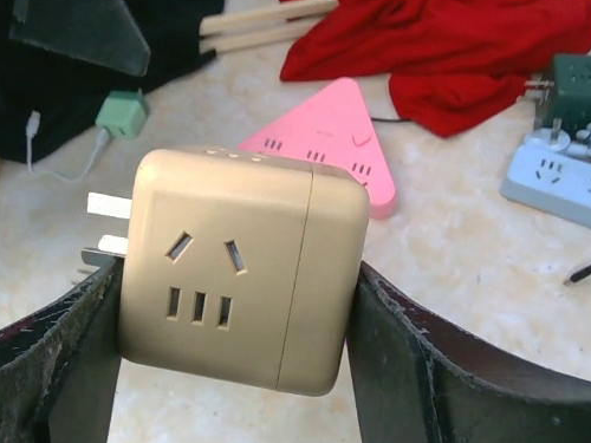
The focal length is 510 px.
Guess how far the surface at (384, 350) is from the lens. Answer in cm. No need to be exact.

11

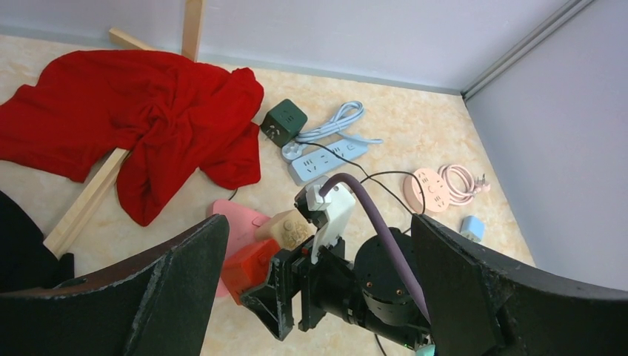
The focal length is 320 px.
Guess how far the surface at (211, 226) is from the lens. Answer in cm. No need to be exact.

13

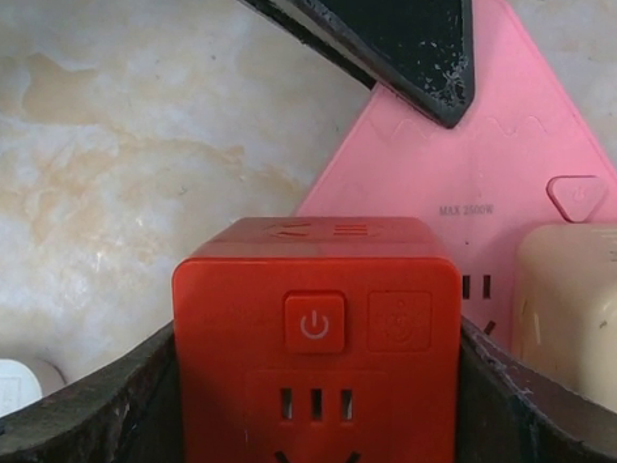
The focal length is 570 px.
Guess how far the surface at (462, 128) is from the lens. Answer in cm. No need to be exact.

16

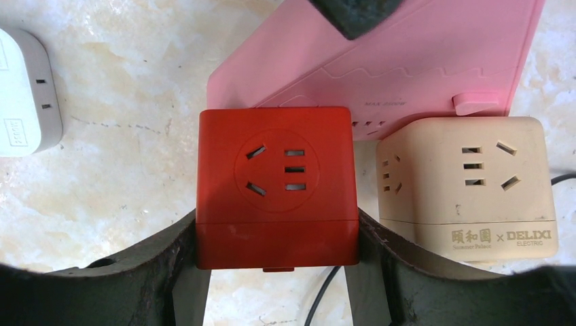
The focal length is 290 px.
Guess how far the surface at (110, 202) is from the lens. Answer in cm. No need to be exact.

18

